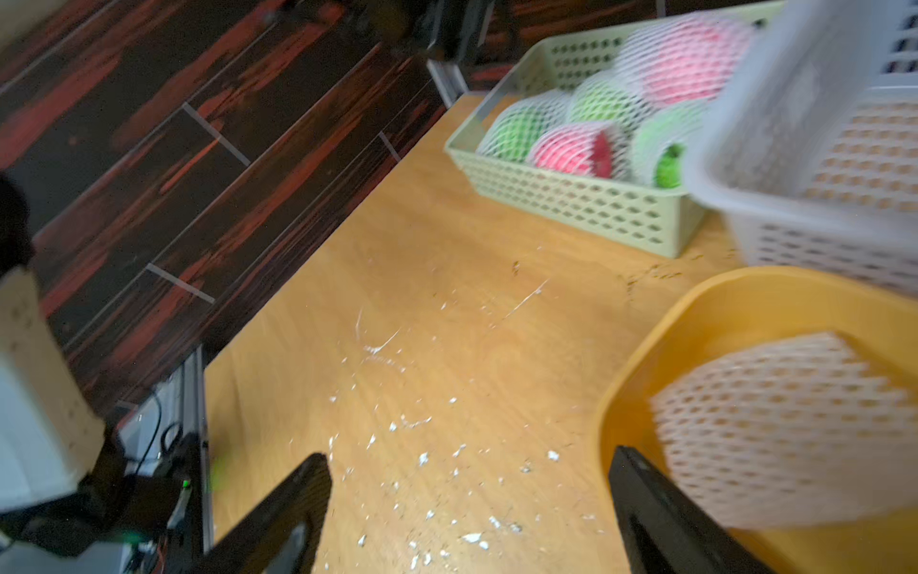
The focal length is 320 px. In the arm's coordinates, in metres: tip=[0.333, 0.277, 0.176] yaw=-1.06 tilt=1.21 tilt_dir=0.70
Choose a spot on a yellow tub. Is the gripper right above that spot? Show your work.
Yellow tub: at (753, 305)
Where the gripper would land: (581, 529)
Offset right in the image ≈ 0.131 m
Offset up in the image ≈ 0.095 m
Image right, in the arm's axes = (cos(yaw), sin(yaw)) = (cos(-1.06), sin(-1.06)) = (0.489, -0.872)
Image up, in the arm's axes = (-sin(yaw), cos(yaw)) = (0.872, 0.489)
Move = offset right × image right + offset up × image up = 0.131 × (0.489, -0.872) + 0.095 × (0.872, 0.489) = (0.147, -0.068) m
Goal = tip + move = (0.333, 0.277) + (0.147, -0.068) = (0.480, 0.209) m
Distance to move = √(0.147² + (-0.068)²) = 0.162 m
Lined up (within 0.02 m)? 0.162 ≥ 0.02, so no
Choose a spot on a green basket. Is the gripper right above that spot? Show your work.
Green basket: at (648, 218)
Where the gripper would land: (581, 529)
Offset right in the image ≈ 0.102 m
Offset up in the image ≈ 0.182 m
Image right, in the arm's axes = (cos(yaw), sin(yaw)) = (cos(-1.06), sin(-1.06)) = (0.489, -0.872)
Image up, in the arm's axes = (-sin(yaw), cos(yaw)) = (0.872, 0.489)
Move = offset right × image right + offset up × image up = 0.102 × (0.489, -0.872) + 0.182 × (0.872, 0.489) = (0.209, 0.000) m
Goal = tip + move = (0.333, 0.277) + (0.209, 0.000) = (0.542, 0.277) m
Distance to move = √(0.209² + 0.000²) = 0.209 m
Lined up (within 0.02 m)? 0.209 ≥ 0.02, so no
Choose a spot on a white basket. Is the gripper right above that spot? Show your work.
White basket: at (801, 160)
Where the gripper would land: (581, 529)
Offset right in the image ≈ 0.224 m
Offset up in the image ≈ 0.215 m
Image right, in the arm's axes = (cos(yaw), sin(yaw)) = (cos(-1.06), sin(-1.06)) = (0.489, -0.872)
Image up, in the arm's axes = (-sin(yaw), cos(yaw)) = (0.872, 0.489)
Move = offset right × image right + offset up × image up = 0.224 × (0.489, -0.872) + 0.215 × (0.872, 0.489) = (0.297, -0.090) m
Goal = tip + move = (0.333, 0.277) + (0.297, -0.090) = (0.630, 0.187) m
Distance to move = √(0.297² + (-0.090)²) = 0.310 m
Lined up (within 0.02 m)? 0.310 ≥ 0.02, so no
